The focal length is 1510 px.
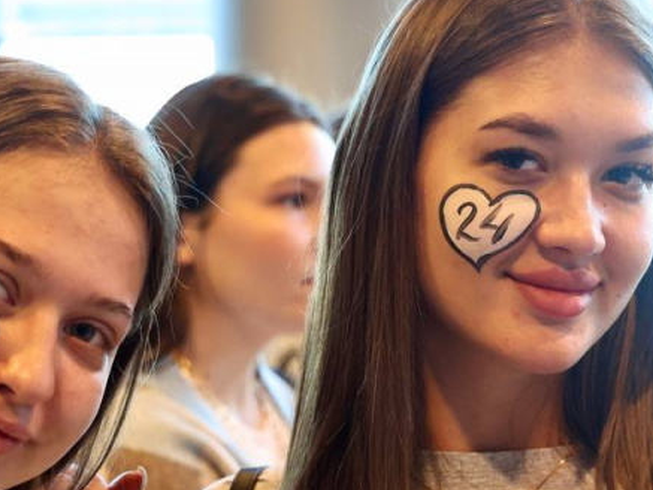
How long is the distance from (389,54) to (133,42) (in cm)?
792

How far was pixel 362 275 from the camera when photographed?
1.51 metres

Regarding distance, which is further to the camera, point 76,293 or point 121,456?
point 121,456

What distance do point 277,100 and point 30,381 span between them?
50.0 inches

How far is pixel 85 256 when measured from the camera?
1.25m

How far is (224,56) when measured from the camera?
469 cm

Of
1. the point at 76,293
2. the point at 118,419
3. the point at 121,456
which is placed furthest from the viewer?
the point at 121,456

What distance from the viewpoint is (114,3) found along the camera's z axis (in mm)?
9283

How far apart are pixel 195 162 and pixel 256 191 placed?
0.10 metres

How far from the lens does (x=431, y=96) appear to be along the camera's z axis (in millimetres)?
1496

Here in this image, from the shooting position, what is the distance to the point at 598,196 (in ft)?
4.76

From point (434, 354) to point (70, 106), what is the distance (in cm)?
47

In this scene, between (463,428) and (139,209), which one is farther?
(463,428)

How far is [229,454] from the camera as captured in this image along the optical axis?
2.16 m

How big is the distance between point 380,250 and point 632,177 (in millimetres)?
257

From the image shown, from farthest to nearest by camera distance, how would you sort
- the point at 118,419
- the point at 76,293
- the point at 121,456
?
the point at 121,456 → the point at 118,419 → the point at 76,293

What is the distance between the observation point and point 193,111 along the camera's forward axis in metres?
2.39

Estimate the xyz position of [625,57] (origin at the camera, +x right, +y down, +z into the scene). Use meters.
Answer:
(0.29, -0.18, 1.48)

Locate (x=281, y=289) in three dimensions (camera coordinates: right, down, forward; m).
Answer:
(-0.07, 0.07, 2.32)

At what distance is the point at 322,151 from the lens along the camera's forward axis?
2.42 metres

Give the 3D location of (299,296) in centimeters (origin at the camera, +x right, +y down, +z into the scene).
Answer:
(-4, 8, 232)

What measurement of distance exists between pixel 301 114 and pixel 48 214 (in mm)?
1228
